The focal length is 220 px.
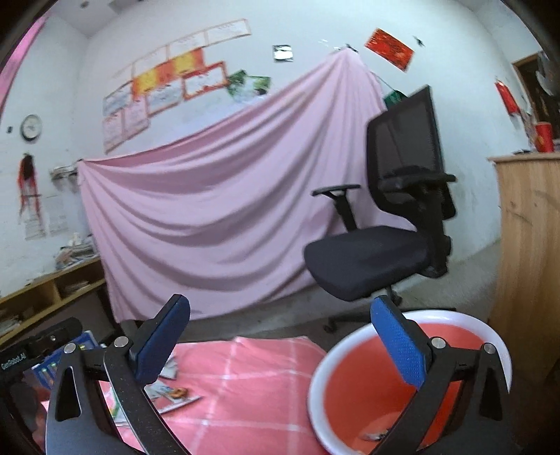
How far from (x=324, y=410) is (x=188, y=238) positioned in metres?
1.001

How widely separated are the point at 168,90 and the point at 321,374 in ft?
4.900

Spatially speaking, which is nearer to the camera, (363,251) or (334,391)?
(334,391)

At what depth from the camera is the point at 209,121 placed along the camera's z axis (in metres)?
1.019

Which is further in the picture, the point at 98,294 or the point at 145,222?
the point at 98,294

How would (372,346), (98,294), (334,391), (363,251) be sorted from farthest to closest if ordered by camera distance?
1. (98,294)
2. (363,251)
3. (372,346)
4. (334,391)

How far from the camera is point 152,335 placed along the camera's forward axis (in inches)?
2.69

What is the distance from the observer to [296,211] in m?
1.043

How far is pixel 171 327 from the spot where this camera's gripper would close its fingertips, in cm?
6.8

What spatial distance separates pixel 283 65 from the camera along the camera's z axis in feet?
3.175

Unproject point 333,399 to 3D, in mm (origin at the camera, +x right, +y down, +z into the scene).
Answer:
(74, 219, 215)

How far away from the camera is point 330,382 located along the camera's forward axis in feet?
0.795

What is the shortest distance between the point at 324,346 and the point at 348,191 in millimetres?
764

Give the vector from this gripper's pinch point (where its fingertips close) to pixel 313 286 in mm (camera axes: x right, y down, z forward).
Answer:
(192, 250, 1011)

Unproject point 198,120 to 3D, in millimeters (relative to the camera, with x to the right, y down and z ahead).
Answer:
(-436, -627, 1018)

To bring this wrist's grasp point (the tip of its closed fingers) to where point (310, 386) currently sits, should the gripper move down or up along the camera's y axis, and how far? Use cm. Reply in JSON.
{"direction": "down", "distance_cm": 16.9}

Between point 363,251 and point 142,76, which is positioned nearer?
point 363,251

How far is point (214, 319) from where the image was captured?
3.838ft

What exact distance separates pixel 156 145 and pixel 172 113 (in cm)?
20.8

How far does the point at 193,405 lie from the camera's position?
8.18 inches

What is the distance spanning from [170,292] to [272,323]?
0.611m

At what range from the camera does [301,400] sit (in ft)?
0.679

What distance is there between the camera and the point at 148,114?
100.2 centimetres

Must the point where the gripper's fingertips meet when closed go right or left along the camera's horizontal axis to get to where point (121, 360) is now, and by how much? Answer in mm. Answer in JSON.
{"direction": "left", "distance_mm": 55}

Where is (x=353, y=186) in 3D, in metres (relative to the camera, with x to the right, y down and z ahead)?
(0.335, -0.207, 0.892)

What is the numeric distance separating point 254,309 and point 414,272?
3.014 feet

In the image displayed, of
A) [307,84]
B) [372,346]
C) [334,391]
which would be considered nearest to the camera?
[334,391]
